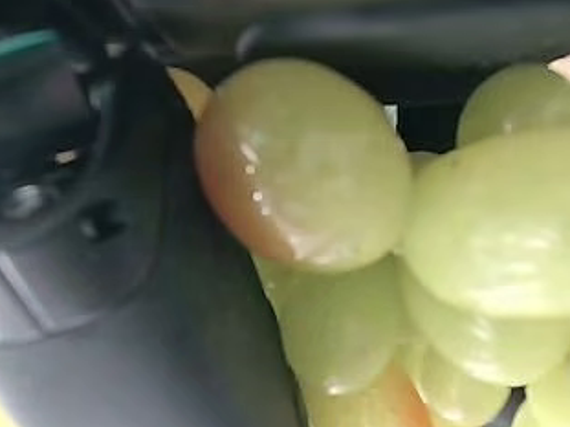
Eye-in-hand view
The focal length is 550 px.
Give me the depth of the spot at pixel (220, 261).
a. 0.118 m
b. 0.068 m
b.
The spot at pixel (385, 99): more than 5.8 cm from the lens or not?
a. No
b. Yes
b.
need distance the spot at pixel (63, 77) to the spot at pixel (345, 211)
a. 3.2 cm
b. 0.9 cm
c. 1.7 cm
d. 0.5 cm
a.
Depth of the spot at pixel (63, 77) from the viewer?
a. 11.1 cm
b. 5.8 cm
b.
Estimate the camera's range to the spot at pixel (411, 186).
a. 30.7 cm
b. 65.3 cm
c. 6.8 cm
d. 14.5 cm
c.
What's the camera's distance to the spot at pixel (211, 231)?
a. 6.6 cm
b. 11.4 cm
a.
